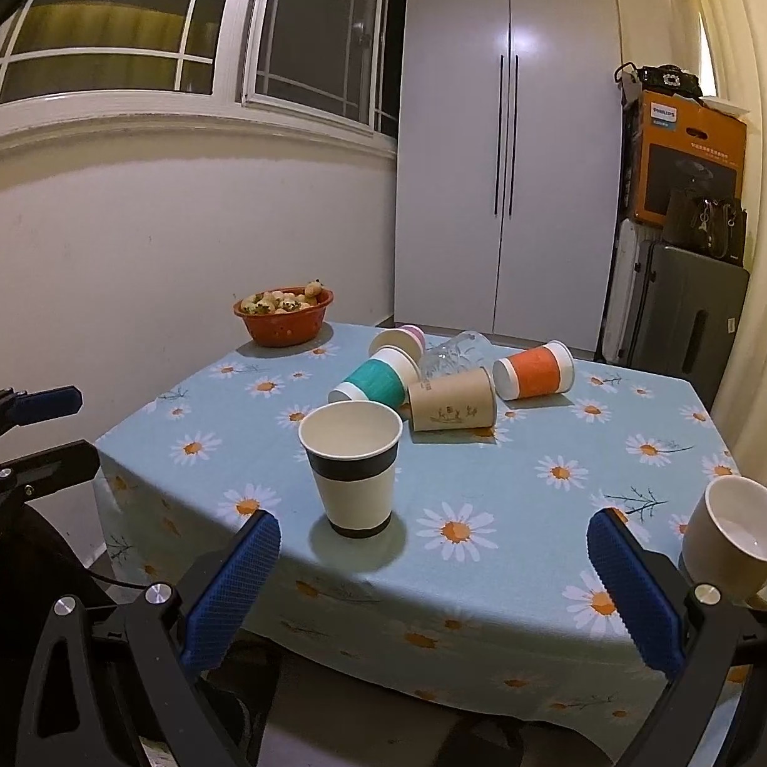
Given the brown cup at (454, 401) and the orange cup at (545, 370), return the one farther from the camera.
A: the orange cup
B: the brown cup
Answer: A
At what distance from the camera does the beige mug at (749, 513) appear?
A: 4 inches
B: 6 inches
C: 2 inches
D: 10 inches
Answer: D
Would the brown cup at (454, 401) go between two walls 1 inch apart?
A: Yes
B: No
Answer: B
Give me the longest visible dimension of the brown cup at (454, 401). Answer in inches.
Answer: 3 inches
